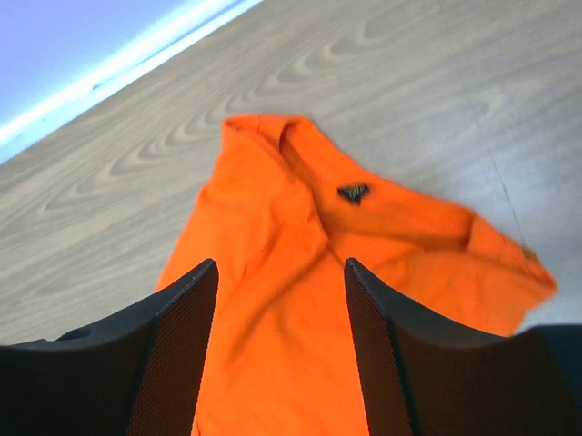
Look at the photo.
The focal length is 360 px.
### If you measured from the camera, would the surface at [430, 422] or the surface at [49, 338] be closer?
The surface at [430, 422]

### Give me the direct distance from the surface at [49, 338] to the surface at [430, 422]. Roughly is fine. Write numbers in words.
Four hundred millimetres

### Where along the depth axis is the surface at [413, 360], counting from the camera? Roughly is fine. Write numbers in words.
Sixty-four millimetres

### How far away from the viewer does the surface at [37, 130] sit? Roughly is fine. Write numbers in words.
Three hundred forty-seven millimetres

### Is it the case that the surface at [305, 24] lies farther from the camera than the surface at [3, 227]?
No

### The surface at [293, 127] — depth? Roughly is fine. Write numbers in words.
Two hundred forty-eight millimetres

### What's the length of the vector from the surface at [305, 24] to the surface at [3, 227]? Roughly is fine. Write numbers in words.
Three hundred sixty-four millimetres

